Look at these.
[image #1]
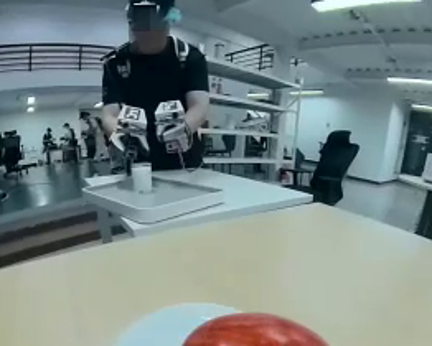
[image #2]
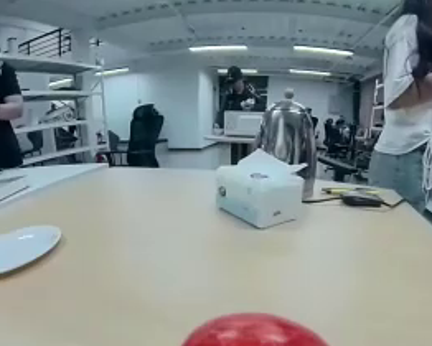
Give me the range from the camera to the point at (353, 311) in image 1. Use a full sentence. The point at (353, 311) in image 1 lies at roughly 0.229 m from the camera.
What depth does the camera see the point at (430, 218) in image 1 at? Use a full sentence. Along the camera's viewing axis, the point at (430, 218) in image 1 is 1.715 m out.
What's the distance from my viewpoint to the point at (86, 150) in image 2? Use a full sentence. The point at (86, 150) in image 2 lies at roughly 3.897 m from the camera.
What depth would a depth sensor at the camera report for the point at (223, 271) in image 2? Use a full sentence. The distance between the camera and the point at (223, 271) in image 2 comes out to 0.267 m.
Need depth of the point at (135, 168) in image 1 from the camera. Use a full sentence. The picture puts the point at (135, 168) in image 1 at a depth of 0.725 m.
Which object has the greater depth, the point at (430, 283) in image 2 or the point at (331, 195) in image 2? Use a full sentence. Between the point at (430, 283) in image 2 and the point at (331, 195) in image 2, the one lying at greater depth is the point at (331, 195) in image 2.
